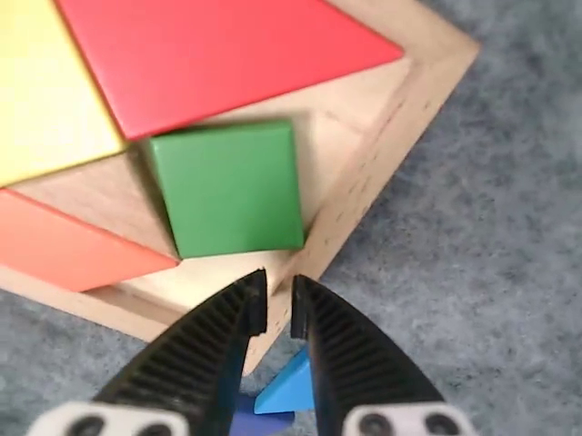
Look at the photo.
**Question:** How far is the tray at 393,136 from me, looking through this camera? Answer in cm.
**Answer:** 10.1 cm

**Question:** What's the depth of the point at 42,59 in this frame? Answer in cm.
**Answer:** 9.5 cm

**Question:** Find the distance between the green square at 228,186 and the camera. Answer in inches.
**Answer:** 4.3 in

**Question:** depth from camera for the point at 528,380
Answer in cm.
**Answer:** 14.9 cm

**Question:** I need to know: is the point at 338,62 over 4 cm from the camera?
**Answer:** Yes

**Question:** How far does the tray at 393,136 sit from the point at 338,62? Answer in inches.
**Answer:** 0.9 in

